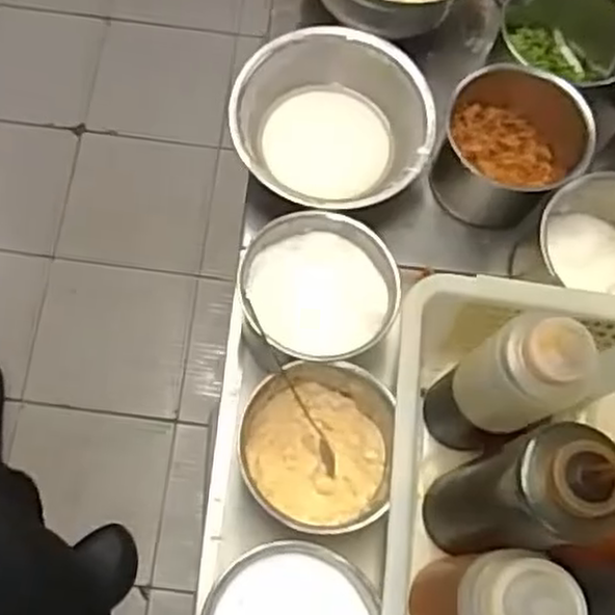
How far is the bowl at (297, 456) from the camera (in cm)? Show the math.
Edge pixels: (313, 362), (313, 535)
Real size ≈ 13.0 cm
Size in pixels = 535 − 362 = 173 px
Focal length ≈ 770 px
Distance from the camera = focal length × real size / size in pixels = 770 × 13.0 / 173 = 57.9 cm
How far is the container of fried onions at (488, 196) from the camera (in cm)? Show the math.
Edge pixels: (437, 152), (594, 151)
Real size ≈ 13.8 cm
Size in pixels = √((594 − 437)² + (152 − 151)²) = 157 px
Distance from the camera = focal length × real size / size in pixels = 770 × 13.8 / 157 = 67.7 cm
